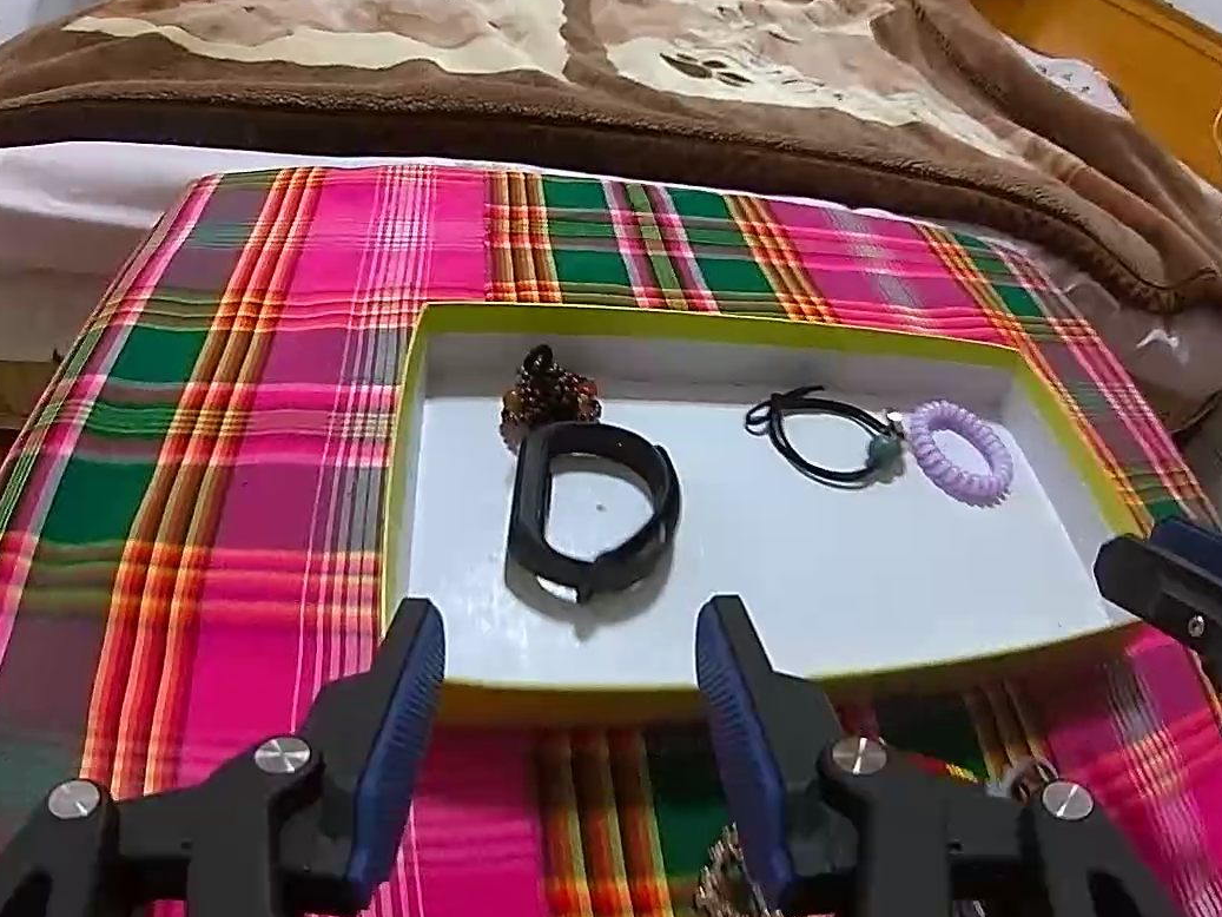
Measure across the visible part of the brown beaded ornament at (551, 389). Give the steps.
True span ~ 3.2 cm
Opposite edges: (501, 408), (584, 377)
Apparent span = sqrt((584 - 501)**2 + (408 - 377)**2) = 89 px
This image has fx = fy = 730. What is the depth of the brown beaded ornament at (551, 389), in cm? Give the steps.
Distance = focal length * true span / apparent span = 730 * 3.2 / 89 = 26.2 cm
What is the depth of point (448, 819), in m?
0.164
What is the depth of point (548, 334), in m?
0.274
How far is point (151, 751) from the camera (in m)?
0.160
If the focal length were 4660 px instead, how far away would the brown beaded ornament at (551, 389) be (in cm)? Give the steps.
Distance = focal length * true span / apparent span = 4660 * 3.2 / 89 = 167.6 cm
